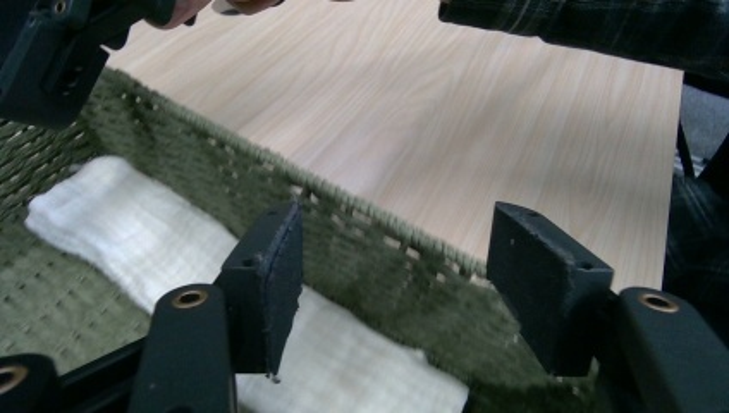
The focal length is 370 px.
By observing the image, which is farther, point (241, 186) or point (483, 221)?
point (483, 221)

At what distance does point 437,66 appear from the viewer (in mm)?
419

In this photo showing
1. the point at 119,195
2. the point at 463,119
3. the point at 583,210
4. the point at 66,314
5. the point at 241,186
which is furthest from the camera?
the point at 463,119

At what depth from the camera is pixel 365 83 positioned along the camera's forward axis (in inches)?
15.45

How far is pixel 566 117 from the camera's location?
0.385 m

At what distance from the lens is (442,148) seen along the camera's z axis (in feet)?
1.142

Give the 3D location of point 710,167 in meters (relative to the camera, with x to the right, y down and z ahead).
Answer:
(0.499, -0.056, 0.534)

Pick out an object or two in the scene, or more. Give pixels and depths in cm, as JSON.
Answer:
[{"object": "basket wall", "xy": [344, 224], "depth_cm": 17.7}, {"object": "towel", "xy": [129, 233], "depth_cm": 25.7}]

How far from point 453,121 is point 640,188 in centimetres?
18.1

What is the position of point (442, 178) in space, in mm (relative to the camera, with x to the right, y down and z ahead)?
(68, -25, 328)

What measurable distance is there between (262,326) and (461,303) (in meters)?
0.121

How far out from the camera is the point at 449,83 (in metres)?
0.403

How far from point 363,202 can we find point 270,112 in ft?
0.750

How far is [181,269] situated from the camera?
9.84 inches

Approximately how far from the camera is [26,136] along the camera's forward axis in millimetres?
254

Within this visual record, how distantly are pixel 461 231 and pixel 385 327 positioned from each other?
108mm

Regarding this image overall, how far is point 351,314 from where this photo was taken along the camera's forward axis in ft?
0.805

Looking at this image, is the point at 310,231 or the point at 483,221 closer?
the point at 310,231
